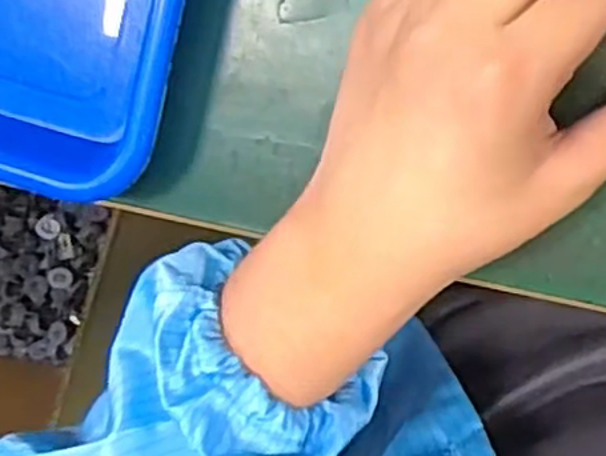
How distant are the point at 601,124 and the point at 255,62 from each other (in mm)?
140

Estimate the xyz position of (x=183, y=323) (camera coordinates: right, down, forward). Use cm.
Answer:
(-4.0, 3.2, 30.0)

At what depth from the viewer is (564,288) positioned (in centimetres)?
30.6

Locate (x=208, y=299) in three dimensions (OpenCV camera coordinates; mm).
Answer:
(-33, 25, 306)

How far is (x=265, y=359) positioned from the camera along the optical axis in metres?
0.293

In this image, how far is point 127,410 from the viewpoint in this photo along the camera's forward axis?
0.307m

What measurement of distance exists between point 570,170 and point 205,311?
0.453 ft

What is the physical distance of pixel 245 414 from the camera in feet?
0.957

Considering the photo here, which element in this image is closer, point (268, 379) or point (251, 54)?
point (268, 379)

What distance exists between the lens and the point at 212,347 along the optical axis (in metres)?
0.296

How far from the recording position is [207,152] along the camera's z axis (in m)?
0.343

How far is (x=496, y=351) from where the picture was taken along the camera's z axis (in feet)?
1.344

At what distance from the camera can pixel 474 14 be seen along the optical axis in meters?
0.239

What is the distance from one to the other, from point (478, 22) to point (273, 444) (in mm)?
160

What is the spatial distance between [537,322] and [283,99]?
0.594ft

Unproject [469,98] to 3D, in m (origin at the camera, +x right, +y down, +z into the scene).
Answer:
(0.049, -0.038, 0.232)

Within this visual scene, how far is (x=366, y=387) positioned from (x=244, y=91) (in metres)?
0.126

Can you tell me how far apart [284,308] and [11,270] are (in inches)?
35.54

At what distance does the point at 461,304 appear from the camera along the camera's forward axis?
43.6 cm
